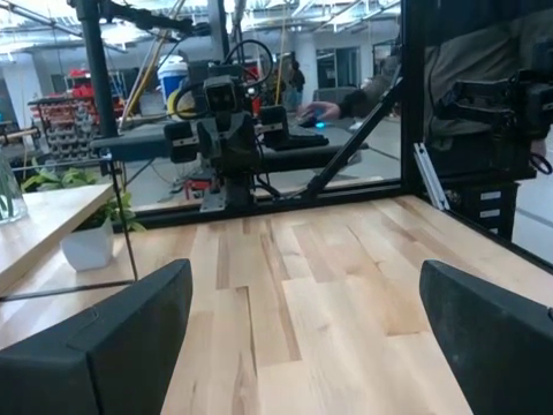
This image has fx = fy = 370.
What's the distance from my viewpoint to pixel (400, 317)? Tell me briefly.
39.4 cm or so.
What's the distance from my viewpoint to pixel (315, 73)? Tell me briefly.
334.7 cm or so.
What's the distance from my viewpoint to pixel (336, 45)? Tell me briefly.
326.1 cm or so.
